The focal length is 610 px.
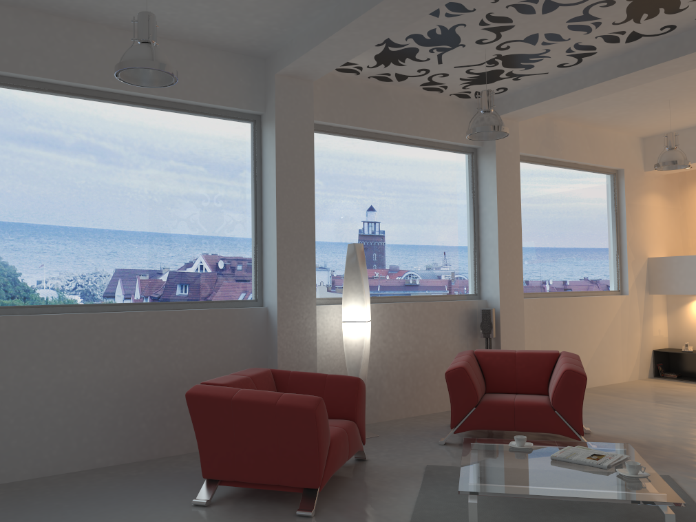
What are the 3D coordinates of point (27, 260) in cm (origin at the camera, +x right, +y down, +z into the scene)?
(-244, 0, 466)

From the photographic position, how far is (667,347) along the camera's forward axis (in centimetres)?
909

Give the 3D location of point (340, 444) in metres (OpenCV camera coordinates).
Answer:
(-0.05, 1.23, 4.09)

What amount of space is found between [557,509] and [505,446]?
517mm

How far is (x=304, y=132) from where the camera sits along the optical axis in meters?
5.65

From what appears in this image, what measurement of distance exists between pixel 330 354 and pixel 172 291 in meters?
1.63

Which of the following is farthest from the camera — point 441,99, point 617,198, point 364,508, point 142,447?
point 617,198

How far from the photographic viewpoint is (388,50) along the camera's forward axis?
5.51m

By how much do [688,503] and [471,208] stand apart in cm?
409

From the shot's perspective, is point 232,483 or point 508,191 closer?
point 232,483

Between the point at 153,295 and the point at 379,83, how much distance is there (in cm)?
317

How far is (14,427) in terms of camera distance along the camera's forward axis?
4.45 metres

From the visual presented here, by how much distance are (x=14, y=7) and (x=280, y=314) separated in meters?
3.16

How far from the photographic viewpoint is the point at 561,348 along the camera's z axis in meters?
7.78

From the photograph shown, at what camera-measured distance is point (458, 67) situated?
5.95m

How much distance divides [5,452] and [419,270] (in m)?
4.21

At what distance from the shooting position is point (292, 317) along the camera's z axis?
549 centimetres

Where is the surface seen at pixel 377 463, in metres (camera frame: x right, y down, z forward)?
(0.23, 1.57, 4.74)

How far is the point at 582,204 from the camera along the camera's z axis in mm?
8350

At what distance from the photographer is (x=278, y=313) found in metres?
5.42

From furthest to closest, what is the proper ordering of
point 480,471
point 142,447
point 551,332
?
point 551,332 > point 142,447 > point 480,471

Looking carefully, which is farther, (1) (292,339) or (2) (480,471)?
(1) (292,339)

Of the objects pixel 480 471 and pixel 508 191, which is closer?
pixel 480 471
